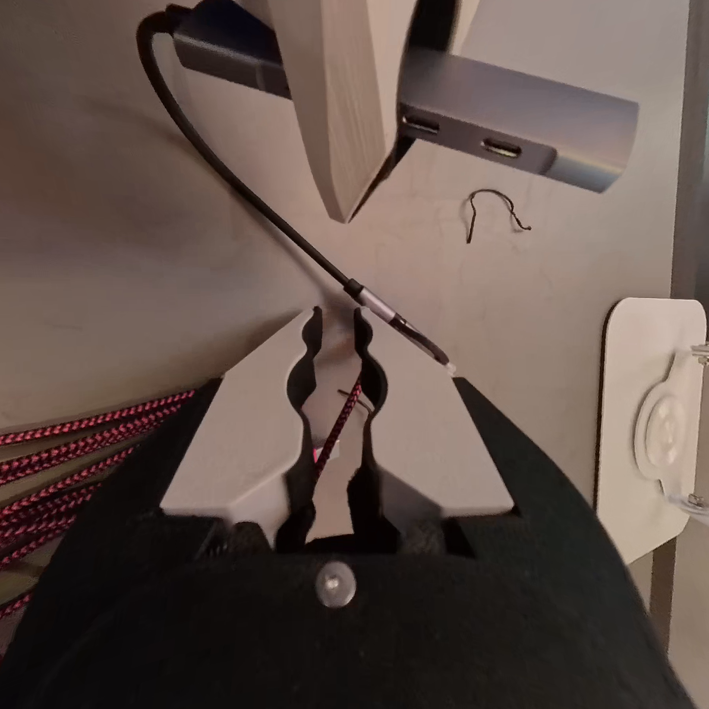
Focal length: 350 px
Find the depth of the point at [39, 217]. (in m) I'd say 0.110 metres.
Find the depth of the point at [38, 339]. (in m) I'd say 0.113 metres.
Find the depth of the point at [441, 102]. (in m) I'd say 0.073 metres.
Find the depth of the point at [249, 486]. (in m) I'd say 0.066 metres.
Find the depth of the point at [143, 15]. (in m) I'd say 0.117 metres.
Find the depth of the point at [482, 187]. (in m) I'd say 0.203 metres.
